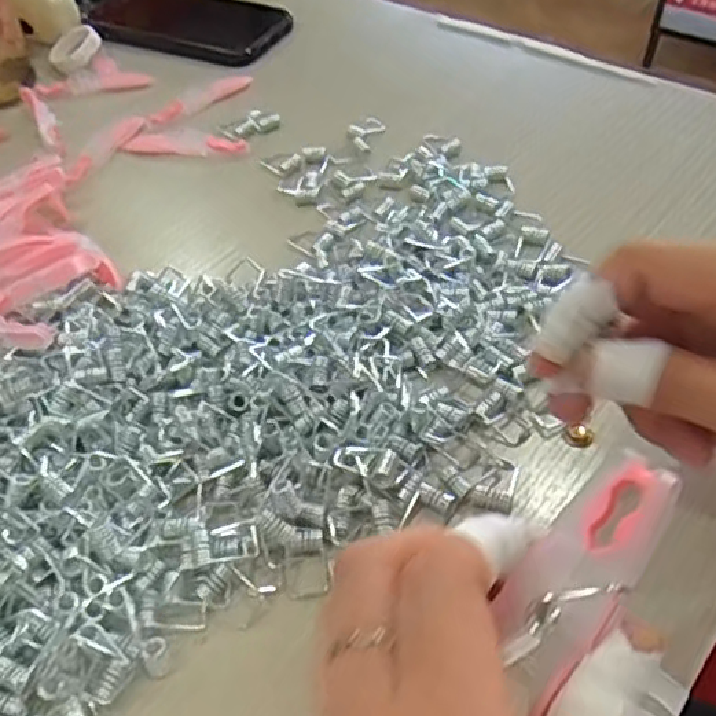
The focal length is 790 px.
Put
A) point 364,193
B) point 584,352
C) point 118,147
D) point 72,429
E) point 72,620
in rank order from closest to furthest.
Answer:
point 584,352
point 72,620
point 72,429
point 364,193
point 118,147

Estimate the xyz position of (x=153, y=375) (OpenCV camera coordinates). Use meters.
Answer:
(-0.088, 0.007, 0.342)

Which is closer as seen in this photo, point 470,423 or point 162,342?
point 470,423

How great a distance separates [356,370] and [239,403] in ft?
0.16

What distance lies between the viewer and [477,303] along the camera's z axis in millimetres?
354

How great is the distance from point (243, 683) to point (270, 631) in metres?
0.02

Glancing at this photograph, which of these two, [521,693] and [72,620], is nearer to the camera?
[521,693]

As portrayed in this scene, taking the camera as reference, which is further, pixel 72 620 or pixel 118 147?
pixel 118 147

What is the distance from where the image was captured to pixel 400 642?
0.17 metres

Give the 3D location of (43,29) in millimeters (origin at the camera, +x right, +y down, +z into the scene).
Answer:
(-230, -241, 572)

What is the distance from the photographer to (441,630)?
167 mm

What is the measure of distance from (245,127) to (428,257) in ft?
0.56

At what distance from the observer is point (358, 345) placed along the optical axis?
0.33 meters

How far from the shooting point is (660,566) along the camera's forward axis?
0.893 feet

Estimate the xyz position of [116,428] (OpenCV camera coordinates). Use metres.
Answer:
(-0.096, 0.028, 0.321)

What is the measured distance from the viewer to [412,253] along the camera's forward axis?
0.38 meters

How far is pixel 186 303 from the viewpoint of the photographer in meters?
0.37

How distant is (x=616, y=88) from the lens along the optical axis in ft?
1.59

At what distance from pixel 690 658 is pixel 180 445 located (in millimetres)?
196

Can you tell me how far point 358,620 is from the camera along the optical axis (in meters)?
0.18

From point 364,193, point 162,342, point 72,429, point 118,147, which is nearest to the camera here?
point 72,429

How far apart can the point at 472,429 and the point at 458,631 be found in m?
0.16

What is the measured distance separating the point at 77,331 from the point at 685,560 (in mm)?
265
